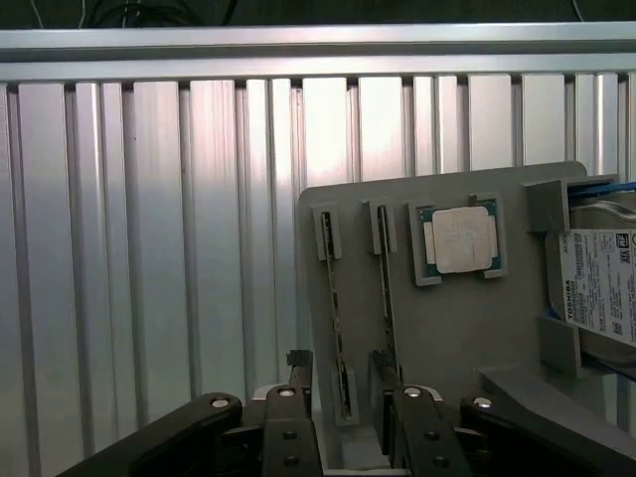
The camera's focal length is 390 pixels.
Q: Find the distance between the hard drive at (x=596, y=289) and the grey holder at (x=446, y=327). Answer in inches. Reply in plain English.
A: I get 4 inches.
Q: farther from camera: the hard drive at (x=596, y=289) or the grey holder at (x=446, y=327)? Reply in plain English.
A: The grey holder lies farther out.
Q: what is distance of the surface at (x=540, y=292) to the camera
Answer in inches. Reply in plain English.
A: I'd say 11 inches.
